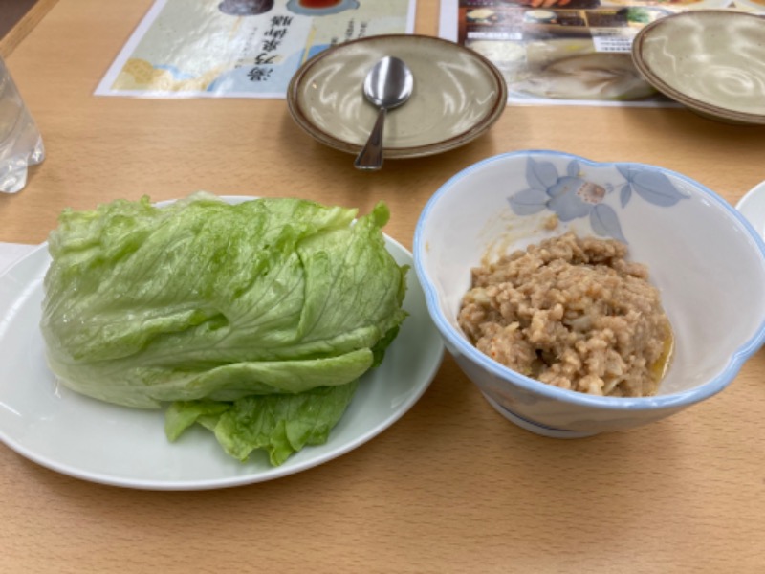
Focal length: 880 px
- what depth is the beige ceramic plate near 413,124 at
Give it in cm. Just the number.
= 61.7
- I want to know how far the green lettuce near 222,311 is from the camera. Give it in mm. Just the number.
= 421
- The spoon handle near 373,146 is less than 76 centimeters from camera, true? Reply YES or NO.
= YES
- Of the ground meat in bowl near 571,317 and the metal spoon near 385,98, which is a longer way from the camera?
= metal spoon
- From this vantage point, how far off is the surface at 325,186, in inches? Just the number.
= 23.3
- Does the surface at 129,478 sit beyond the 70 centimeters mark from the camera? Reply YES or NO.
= NO
